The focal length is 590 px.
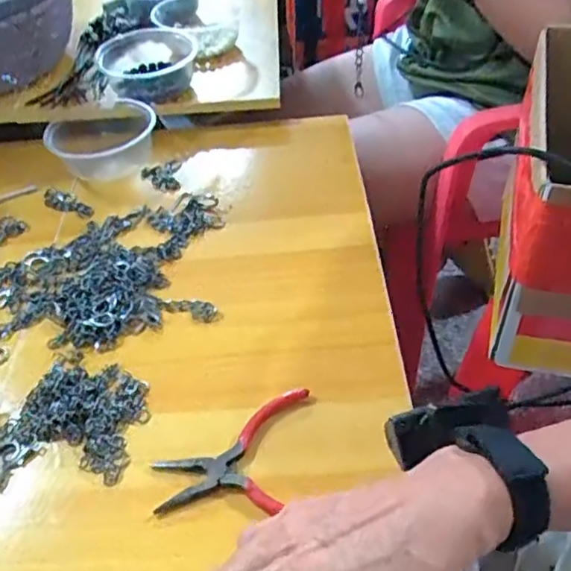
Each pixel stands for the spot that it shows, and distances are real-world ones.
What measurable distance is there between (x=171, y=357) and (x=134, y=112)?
31.5 centimetres

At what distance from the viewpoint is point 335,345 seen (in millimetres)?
448

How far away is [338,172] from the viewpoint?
2.032ft

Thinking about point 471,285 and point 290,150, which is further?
point 471,285

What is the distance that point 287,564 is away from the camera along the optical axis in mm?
251

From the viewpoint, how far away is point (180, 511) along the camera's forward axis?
1.188 ft

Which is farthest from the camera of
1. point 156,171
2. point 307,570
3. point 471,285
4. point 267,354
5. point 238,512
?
point 471,285

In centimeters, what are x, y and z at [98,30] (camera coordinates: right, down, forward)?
(-24.8, -33.9, 78.0)

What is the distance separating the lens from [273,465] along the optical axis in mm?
375

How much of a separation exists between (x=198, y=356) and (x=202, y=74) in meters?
0.420

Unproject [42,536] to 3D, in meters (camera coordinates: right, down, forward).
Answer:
(-0.148, 0.152, 0.357)

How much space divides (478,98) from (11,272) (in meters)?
0.584

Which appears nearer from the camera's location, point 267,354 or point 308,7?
point 267,354

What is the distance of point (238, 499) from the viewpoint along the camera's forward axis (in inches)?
14.38

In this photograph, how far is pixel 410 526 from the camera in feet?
0.860

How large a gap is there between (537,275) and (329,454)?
18.0cm

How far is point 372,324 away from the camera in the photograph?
45.5cm

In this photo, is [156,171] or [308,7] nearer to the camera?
[156,171]

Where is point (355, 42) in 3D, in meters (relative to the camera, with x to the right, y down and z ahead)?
(0.150, -0.518, 1.251)

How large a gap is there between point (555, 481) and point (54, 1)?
28.46 inches

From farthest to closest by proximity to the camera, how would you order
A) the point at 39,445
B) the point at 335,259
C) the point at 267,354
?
the point at 335,259, the point at 267,354, the point at 39,445

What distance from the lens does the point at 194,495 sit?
367 millimetres

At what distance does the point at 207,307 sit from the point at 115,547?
0.627 feet
